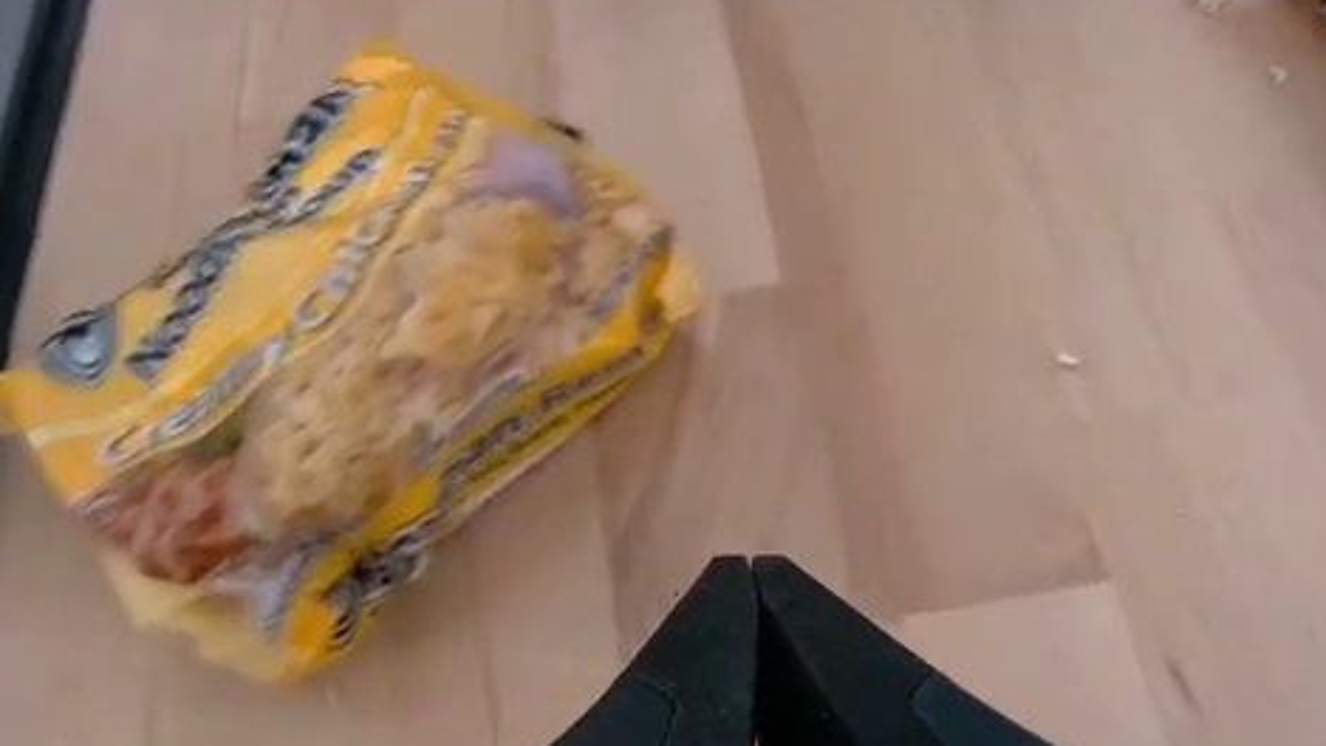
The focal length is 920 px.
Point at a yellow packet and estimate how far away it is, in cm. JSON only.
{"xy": [278, 413], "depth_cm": 16.5}
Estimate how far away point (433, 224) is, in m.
0.18
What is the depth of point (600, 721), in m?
0.07
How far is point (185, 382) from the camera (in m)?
0.18
